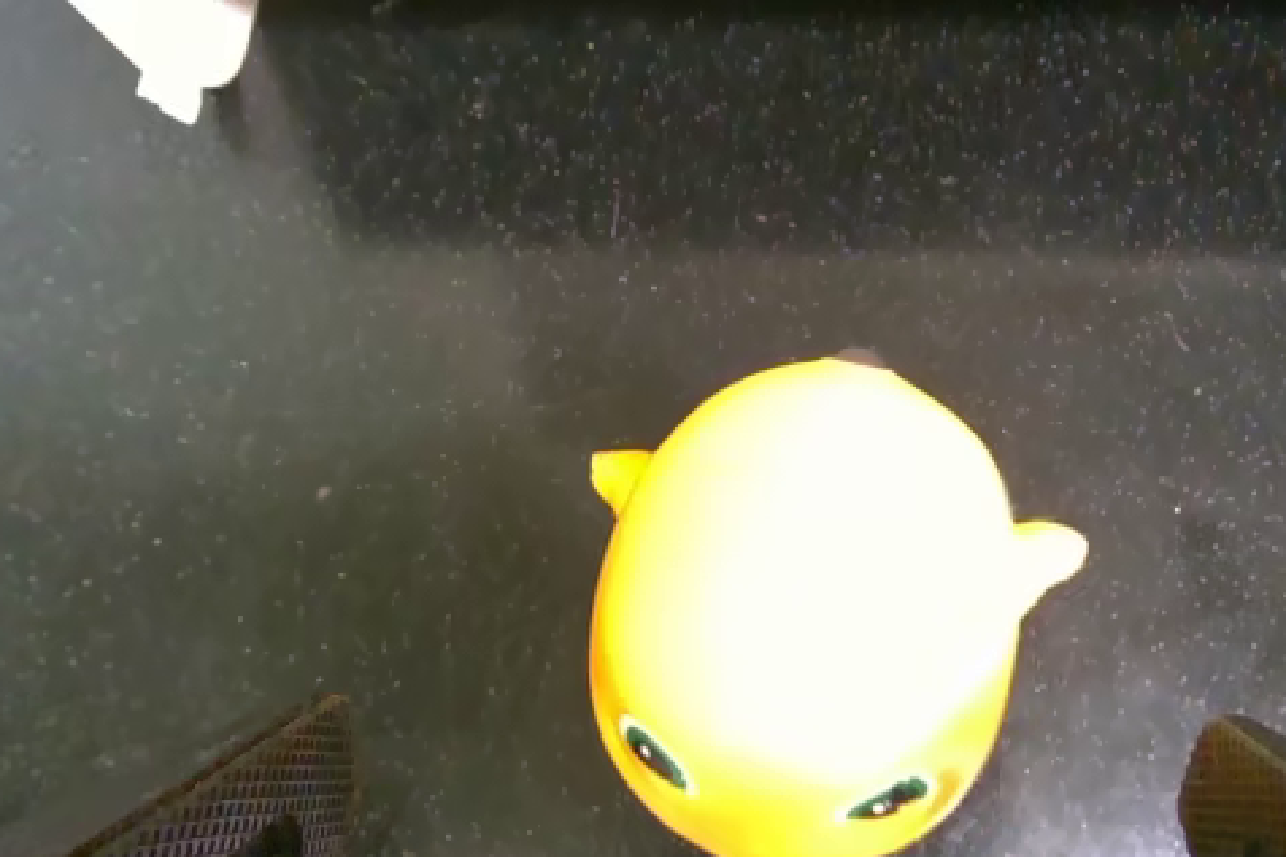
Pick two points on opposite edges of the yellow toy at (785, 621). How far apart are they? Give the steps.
Real span ≈ 6.4 cm
Edges: (628, 786), (968, 430)
Apparent span = √((968 − 628)² + (786 − 430)²) = 492 px
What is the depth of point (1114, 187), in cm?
25.7
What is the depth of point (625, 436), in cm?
25.4
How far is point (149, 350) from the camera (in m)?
0.280
